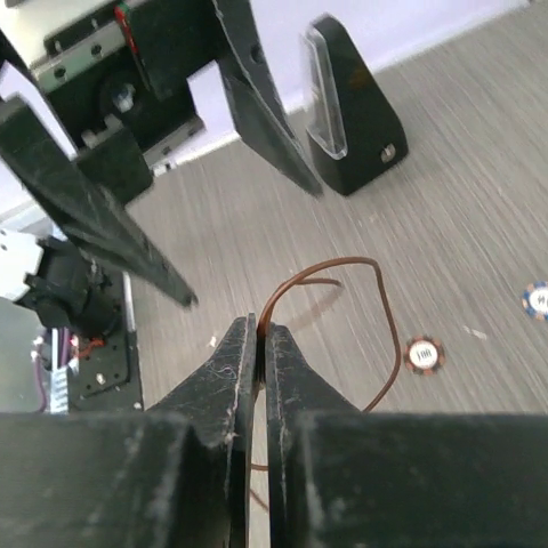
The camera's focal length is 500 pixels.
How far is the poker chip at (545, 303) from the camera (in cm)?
51.3
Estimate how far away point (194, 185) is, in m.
0.743
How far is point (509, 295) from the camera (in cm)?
50.1
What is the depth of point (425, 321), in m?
0.517
